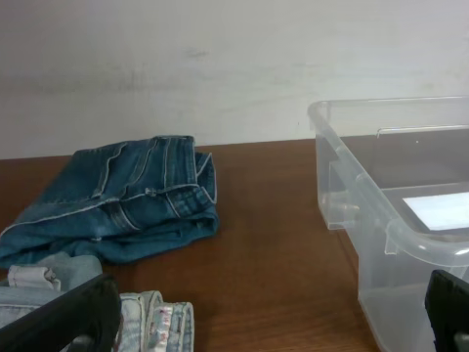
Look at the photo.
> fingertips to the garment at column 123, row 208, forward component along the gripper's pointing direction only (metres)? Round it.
0.20
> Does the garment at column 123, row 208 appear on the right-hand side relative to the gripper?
Nope
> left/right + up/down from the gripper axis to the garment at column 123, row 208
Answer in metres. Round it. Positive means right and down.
-0.15, 0.10
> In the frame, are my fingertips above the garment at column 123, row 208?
Nope
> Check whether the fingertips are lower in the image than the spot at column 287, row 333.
Nope
